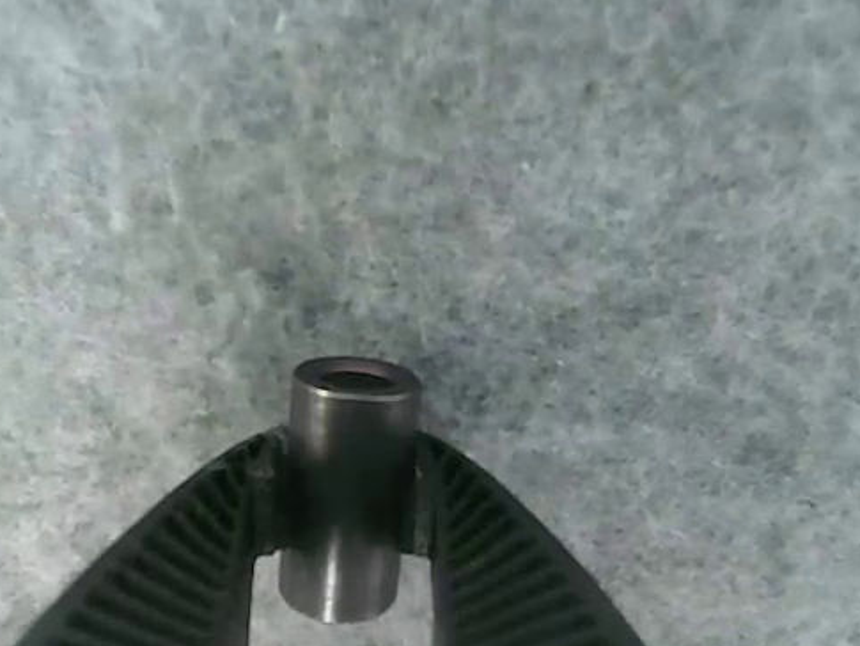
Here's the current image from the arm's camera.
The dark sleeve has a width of 0.018 m.
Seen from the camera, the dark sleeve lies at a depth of 0.107 m.
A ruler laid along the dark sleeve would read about 0.038 m.
